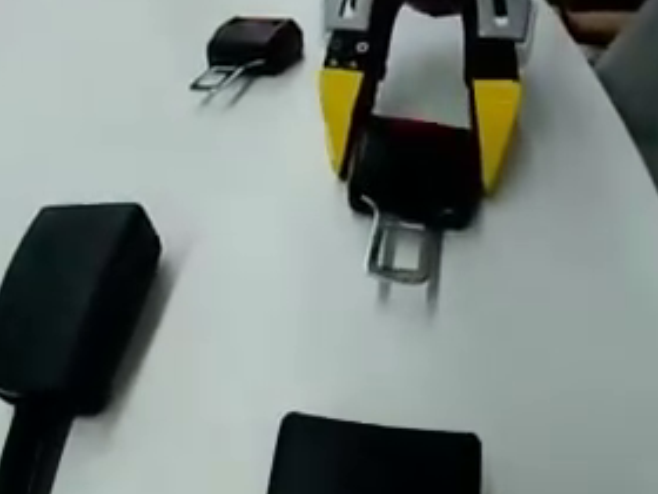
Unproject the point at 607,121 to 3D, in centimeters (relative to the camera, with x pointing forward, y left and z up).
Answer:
(26.7, -16.7, 8.5)

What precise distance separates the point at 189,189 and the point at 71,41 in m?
0.297

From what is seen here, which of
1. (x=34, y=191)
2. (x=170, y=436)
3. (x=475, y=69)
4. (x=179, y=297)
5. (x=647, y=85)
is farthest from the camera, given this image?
(x=647, y=85)

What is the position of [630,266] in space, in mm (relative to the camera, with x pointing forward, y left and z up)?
(185, -128, -3)

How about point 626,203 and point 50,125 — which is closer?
point 626,203

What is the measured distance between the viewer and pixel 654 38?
268mm

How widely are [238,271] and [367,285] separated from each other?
49 mm

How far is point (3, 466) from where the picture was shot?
0.125 meters

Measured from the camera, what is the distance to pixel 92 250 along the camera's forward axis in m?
0.155

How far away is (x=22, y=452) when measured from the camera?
0.420 feet

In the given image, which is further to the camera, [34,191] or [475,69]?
[34,191]

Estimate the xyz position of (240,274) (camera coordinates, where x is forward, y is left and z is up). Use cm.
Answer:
(18.4, 3.3, -1.0)

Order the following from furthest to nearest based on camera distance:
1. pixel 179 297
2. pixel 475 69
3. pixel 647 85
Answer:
1. pixel 647 85
2. pixel 475 69
3. pixel 179 297

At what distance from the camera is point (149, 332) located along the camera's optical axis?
0.167 m

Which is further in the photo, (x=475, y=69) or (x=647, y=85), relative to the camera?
(x=647, y=85)

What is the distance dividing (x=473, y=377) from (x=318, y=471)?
2.82 inches

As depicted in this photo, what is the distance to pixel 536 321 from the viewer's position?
0.167 meters

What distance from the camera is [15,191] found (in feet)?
0.768

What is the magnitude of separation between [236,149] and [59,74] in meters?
0.212

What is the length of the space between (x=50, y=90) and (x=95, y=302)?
10.08 inches

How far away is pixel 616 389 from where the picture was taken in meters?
0.147

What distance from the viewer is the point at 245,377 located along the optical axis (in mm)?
154

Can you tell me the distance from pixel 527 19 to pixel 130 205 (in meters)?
0.184
